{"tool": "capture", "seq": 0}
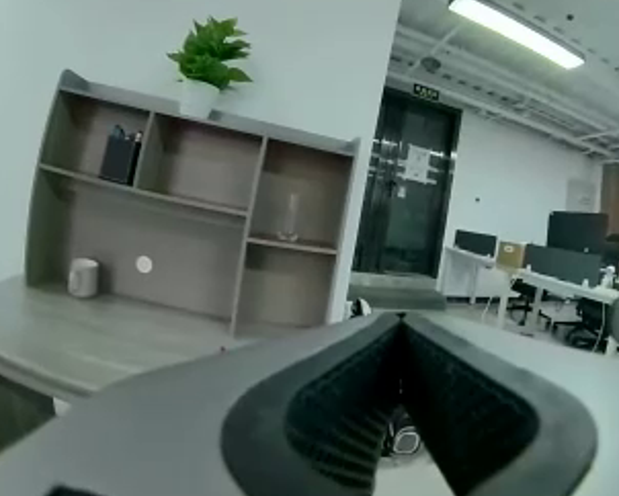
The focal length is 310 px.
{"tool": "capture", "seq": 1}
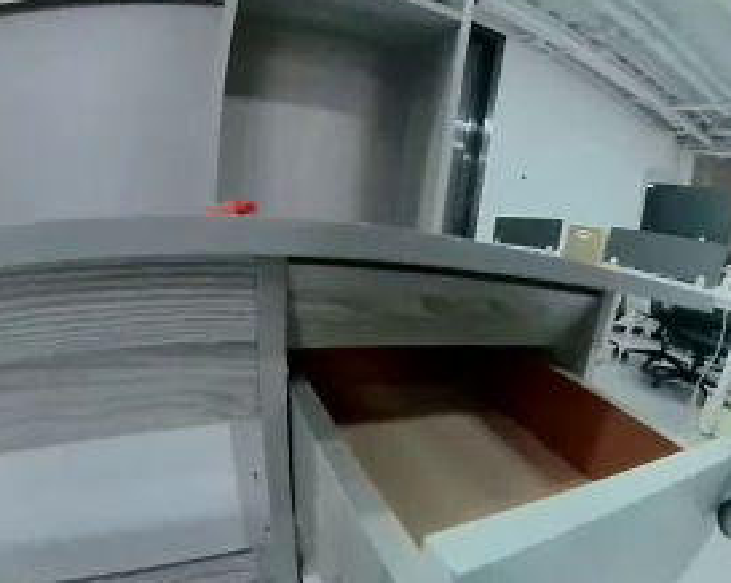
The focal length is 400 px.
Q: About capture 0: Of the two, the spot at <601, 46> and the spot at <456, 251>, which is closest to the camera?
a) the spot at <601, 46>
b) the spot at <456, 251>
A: a
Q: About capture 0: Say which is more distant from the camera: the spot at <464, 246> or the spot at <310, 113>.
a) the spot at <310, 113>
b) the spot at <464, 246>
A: b
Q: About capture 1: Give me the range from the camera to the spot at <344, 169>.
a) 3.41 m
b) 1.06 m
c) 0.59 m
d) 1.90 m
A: c
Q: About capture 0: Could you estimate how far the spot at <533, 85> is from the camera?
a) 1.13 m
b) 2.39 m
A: b
